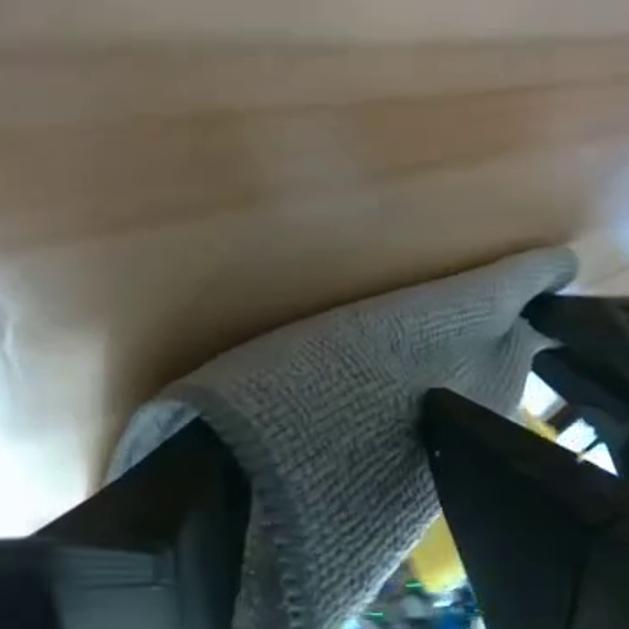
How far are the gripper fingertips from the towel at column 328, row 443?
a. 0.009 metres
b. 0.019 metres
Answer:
b.
